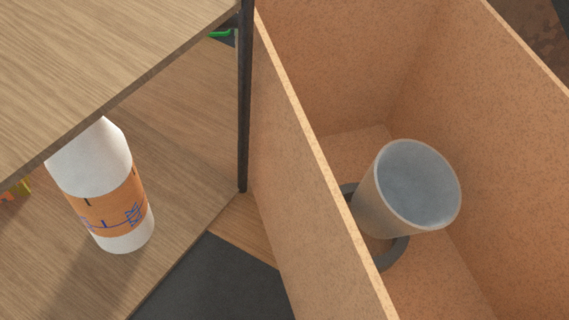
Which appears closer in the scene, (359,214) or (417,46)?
(359,214)

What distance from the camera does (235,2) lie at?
0.273m

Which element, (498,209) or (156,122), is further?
(156,122)

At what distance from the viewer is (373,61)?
44.7cm

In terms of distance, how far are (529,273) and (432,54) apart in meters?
0.225

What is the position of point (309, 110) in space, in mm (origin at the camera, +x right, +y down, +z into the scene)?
(29, -56, 480)

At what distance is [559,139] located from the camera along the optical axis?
314 mm

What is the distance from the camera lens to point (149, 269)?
0.417 meters

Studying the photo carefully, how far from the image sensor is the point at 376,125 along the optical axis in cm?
55.5

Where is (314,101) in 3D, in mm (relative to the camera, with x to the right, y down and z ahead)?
(33, -65, 469)

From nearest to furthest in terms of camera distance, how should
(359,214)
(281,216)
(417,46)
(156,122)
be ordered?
(281,216), (359,214), (417,46), (156,122)

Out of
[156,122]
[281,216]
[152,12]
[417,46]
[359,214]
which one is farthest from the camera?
[156,122]

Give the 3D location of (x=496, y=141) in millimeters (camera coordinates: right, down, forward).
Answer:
(188, -17, 373)

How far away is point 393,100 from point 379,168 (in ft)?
0.419

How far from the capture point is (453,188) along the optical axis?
397 millimetres

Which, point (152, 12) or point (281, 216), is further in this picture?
point (281, 216)

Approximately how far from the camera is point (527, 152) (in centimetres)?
34.4

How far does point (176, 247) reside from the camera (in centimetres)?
43.2

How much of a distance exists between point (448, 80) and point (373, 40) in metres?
0.084

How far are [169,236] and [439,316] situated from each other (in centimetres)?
28.4

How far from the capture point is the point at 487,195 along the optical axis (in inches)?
15.75

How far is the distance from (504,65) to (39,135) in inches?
13.30

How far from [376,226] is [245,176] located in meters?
0.147
